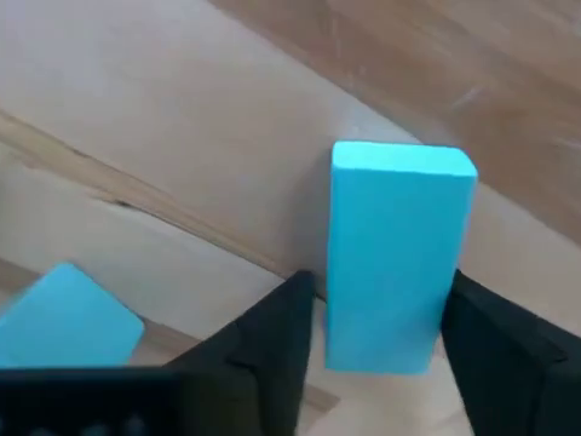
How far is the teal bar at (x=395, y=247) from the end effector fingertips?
Around 2.7 centimeters to the teal bar at (x=395, y=247).
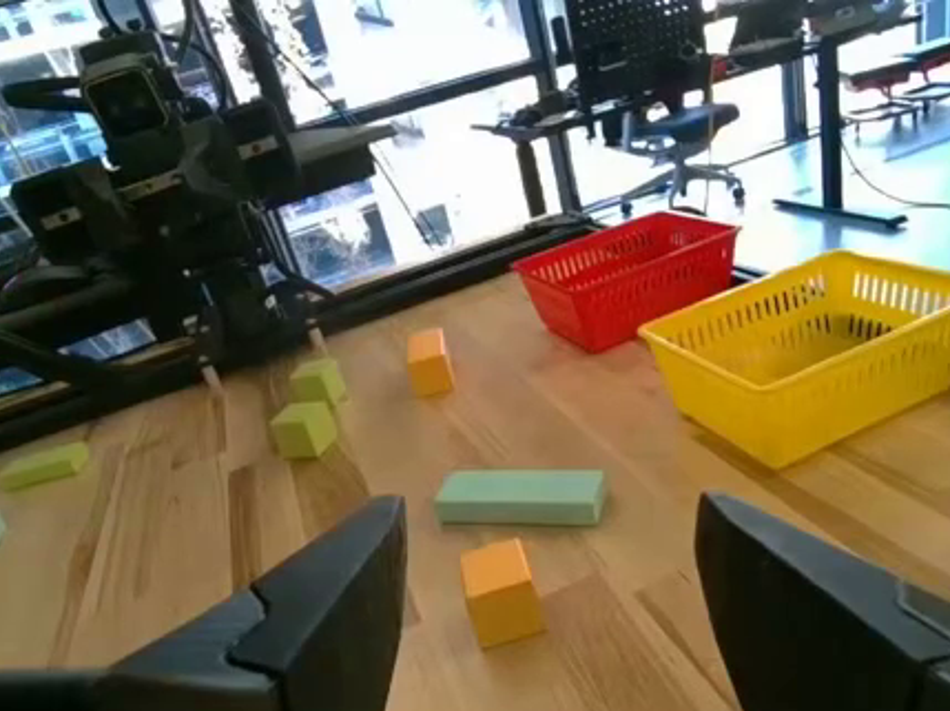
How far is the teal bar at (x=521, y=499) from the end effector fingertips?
Around 26.3 centimeters to the teal bar at (x=521, y=499).
